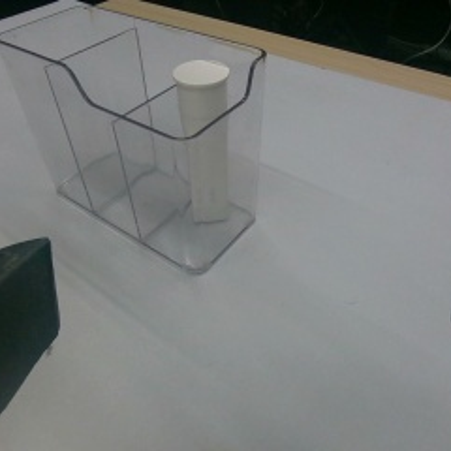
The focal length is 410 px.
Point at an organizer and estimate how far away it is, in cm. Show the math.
Position in the image: (93, 59)
Opposite edges: (25, 109), (258, 169)
Apparent span = √((258 - 25)² + (169 - 109)²) = 241 px
Real span ≈ 12.9 cm
Depth = focal length × real span / apparent span = 410 × 12.9 / 241 = 21.9 cm
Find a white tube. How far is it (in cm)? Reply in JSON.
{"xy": [200, 76], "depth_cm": 19.1}
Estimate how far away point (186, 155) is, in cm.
16.0
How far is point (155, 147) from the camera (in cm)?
16.6
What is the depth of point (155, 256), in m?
0.23
